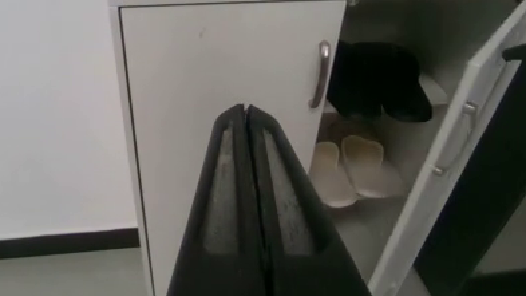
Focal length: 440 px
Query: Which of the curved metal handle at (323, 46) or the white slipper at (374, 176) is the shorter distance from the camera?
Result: the curved metal handle
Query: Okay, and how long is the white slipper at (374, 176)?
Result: 0.141 m
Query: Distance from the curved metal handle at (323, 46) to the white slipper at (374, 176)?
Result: 0.402 m
